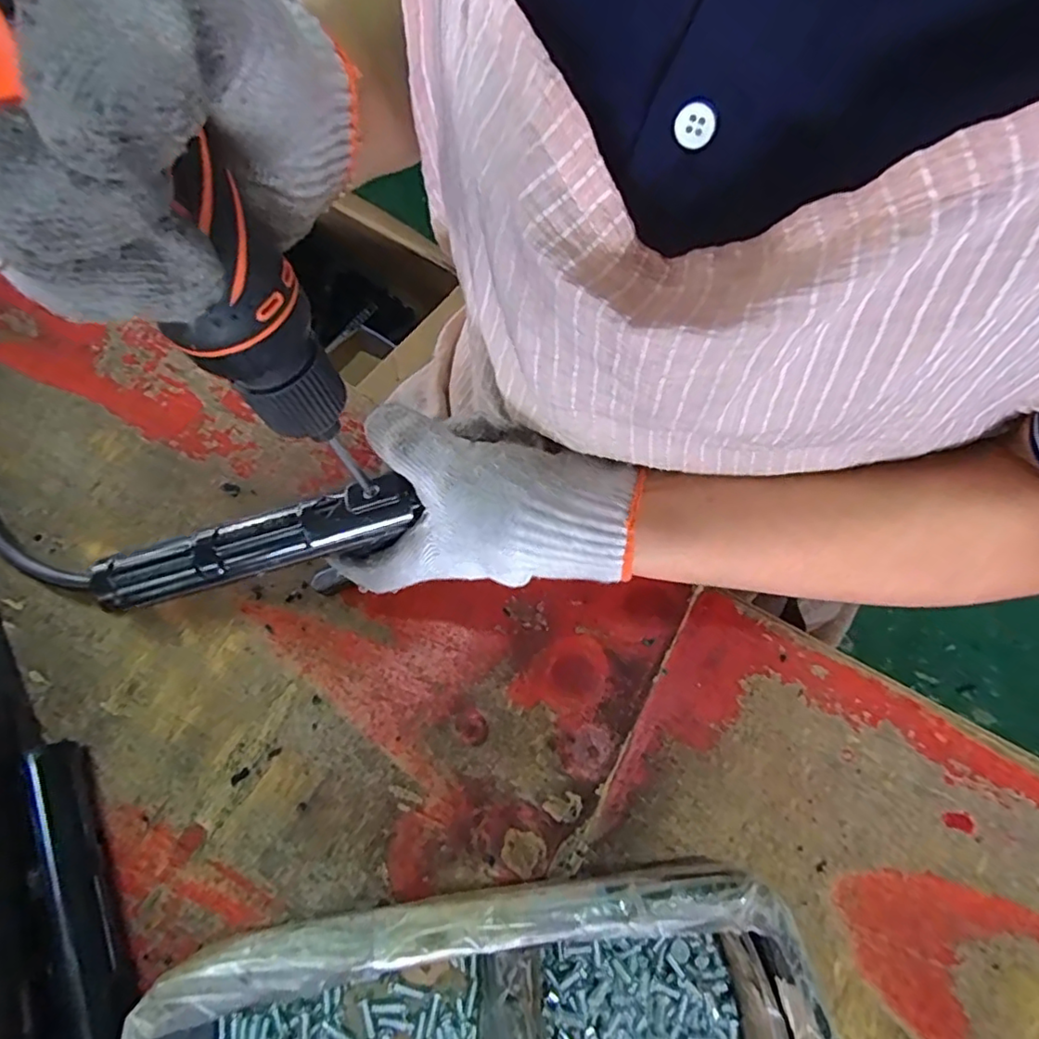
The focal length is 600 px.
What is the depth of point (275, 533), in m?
0.28
